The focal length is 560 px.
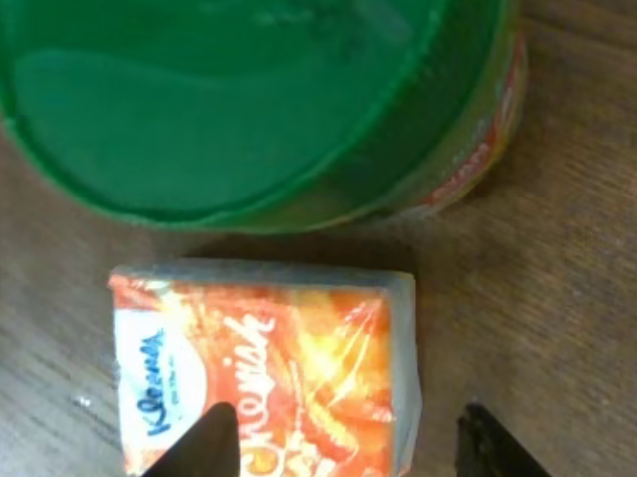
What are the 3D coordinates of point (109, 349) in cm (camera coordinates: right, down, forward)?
(-6.4, 3.4, 17.5)

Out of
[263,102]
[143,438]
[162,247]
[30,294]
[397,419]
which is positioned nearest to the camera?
[263,102]

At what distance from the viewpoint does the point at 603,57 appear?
11.8cm

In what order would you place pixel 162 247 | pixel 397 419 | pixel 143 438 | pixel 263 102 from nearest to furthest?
1. pixel 263 102
2. pixel 397 419
3. pixel 143 438
4. pixel 162 247

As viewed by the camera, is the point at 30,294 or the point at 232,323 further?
the point at 30,294

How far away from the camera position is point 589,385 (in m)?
0.122

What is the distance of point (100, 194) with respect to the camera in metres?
0.066

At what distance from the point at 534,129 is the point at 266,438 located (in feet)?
0.301

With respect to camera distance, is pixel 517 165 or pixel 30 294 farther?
pixel 30 294

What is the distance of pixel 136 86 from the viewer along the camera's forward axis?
0.207ft

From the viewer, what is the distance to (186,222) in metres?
0.063

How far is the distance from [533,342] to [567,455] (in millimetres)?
26

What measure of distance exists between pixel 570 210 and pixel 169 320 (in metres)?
0.095

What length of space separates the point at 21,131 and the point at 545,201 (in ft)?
0.339

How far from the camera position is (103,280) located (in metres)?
0.174

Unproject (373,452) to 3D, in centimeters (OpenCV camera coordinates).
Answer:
(1.2, 4.4, 11.6)

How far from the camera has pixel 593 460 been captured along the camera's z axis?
0.122 metres

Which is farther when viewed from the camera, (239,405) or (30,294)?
(30,294)

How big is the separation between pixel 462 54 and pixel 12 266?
6.99 inches

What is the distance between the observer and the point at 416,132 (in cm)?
6.3

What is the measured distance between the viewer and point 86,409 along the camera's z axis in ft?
0.587

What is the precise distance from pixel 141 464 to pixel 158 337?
0.033 m

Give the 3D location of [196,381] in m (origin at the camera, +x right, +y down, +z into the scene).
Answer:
(-0.028, 0.033, 0.131)
